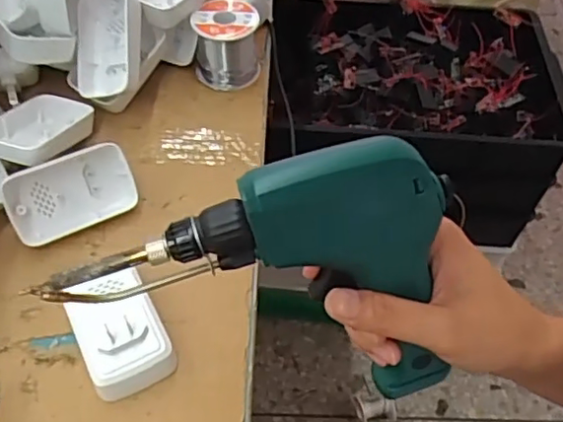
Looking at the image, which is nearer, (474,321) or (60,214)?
(474,321)

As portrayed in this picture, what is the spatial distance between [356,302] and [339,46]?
0.800 metres

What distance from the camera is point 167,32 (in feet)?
1.888

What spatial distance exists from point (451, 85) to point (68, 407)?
31.15 inches

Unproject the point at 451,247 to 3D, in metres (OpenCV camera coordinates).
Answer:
(0.088, 0.019, 0.314)

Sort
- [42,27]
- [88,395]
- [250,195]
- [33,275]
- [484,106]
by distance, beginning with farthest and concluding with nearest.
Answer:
1. [484,106]
2. [42,27]
3. [33,275]
4. [88,395]
5. [250,195]

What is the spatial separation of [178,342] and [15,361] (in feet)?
0.374

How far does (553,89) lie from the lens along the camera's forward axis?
0.956 meters

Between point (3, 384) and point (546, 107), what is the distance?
2.836ft

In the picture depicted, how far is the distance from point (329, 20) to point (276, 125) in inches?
11.44

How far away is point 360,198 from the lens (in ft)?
0.863

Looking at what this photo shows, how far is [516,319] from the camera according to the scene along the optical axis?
12.37 inches

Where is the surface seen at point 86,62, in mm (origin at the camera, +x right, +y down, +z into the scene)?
(-181, -138, 559)

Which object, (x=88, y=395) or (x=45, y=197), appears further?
(x=45, y=197)

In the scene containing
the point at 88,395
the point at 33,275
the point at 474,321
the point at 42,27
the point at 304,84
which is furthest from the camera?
the point at 304,84

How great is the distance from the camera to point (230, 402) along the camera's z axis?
40.6 centimetres

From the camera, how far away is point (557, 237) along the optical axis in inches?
56.77

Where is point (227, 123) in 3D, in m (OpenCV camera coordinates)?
(-0.051, -0.083, 0.571)

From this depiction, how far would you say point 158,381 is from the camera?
410 millimetres

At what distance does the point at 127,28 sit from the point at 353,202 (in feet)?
1.209

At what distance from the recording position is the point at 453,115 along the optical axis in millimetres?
959

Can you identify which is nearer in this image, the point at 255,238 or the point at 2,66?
the point at 255,238

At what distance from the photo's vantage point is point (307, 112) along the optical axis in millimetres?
1016
